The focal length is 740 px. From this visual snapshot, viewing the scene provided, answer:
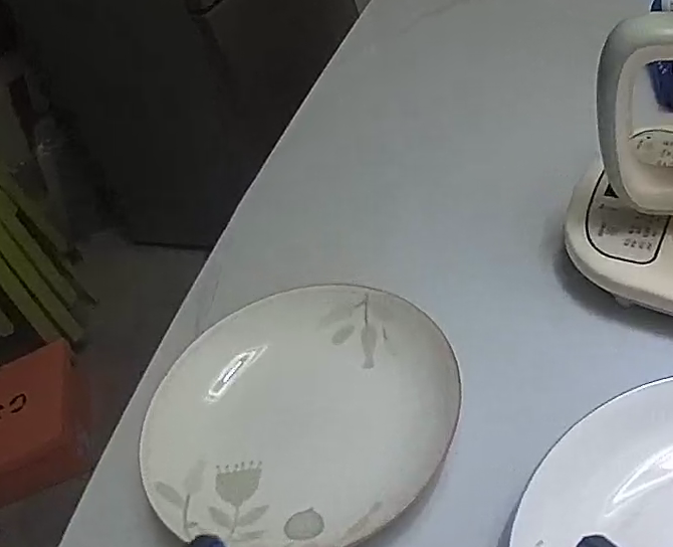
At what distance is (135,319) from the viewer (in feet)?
5.941

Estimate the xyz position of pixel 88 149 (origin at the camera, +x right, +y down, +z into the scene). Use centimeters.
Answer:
(-62.4, -32.2, 179.9)

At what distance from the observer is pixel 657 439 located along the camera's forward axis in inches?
12.83

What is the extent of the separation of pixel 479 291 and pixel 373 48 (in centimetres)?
41.4

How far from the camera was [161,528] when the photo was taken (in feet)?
1.430

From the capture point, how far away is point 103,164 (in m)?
1.814

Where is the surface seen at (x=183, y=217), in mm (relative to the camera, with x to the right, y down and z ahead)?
(-382, -143, 1839)

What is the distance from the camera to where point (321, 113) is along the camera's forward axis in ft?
2.337

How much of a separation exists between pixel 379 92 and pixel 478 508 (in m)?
0.459

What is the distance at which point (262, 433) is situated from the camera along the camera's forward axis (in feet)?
1.435

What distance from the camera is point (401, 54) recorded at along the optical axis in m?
0.767

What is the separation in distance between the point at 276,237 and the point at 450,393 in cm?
23.5

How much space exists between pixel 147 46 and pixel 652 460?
1390 millimetres

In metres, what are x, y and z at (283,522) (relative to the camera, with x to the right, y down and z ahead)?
(-0.030, 0.133, 0.387)

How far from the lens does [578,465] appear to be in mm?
327

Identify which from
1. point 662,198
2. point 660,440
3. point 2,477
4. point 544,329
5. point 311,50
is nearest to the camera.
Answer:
point 660,440

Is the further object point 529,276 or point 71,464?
point 71,464

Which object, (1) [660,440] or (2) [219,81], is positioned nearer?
(1) [660,440]

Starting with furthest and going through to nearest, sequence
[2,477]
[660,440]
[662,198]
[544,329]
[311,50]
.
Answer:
1. [311,50]
2. [2,477]
3. [544,329]
4. [662,198]
5. [660,440]

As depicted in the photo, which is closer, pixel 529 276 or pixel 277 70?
pixel 529 276

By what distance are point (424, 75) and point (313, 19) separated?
1.040 meters

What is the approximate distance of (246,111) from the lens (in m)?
1.525
